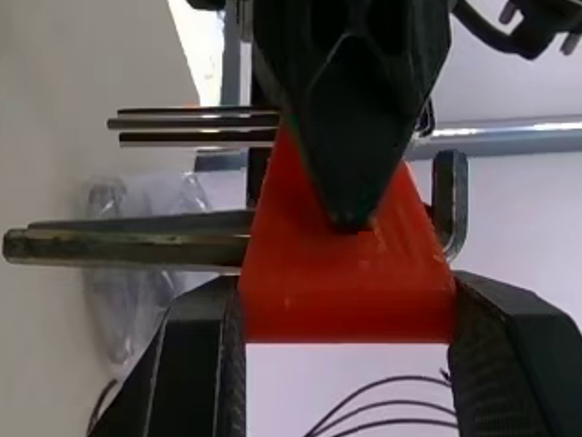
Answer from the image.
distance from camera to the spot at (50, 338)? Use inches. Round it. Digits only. 17
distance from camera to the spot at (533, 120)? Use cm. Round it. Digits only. 96
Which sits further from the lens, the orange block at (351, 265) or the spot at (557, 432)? orange block at (351, 265)
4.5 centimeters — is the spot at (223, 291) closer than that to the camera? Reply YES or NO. NO
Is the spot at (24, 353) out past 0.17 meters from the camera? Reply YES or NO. YES
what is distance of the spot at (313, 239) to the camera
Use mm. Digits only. 100
